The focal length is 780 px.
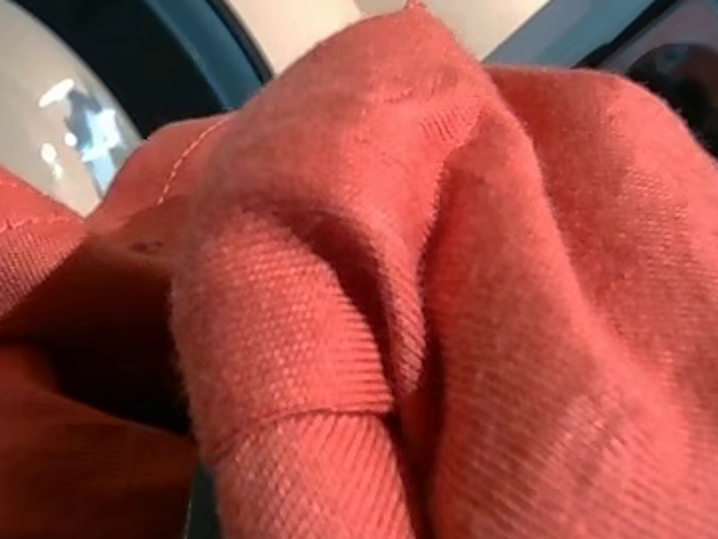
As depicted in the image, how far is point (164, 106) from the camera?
278 mm

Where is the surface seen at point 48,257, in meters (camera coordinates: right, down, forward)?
(-0.039, -0.001, 0.095)

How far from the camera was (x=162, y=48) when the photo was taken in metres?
0.268

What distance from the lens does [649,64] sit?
0.308 metres

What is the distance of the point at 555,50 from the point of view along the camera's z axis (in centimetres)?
30.6

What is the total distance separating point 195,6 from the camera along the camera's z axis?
0.898 ft

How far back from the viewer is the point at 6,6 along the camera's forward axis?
10.67 inches

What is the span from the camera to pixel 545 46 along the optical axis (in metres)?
0.307

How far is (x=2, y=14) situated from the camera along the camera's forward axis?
0.885ft

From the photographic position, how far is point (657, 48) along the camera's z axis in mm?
307
